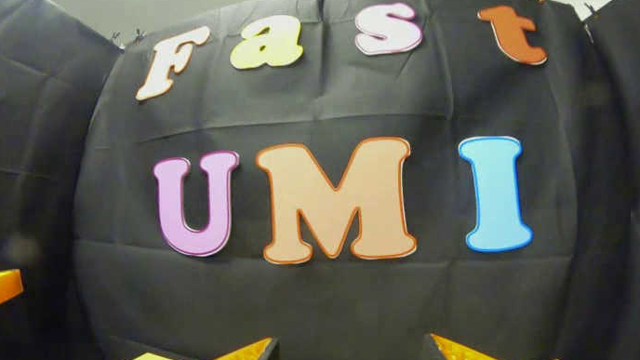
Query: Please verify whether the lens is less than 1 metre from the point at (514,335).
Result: Yep.
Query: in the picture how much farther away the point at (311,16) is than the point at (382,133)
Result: Around 0.158 metres.
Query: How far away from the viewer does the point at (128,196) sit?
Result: Around 0.795 metres.
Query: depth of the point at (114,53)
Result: Around 0.963 metres.
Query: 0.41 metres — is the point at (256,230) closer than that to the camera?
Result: Nope.
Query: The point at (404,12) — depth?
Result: Around 0.786 metres.
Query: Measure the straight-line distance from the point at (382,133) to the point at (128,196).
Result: Around 0.740 metres.
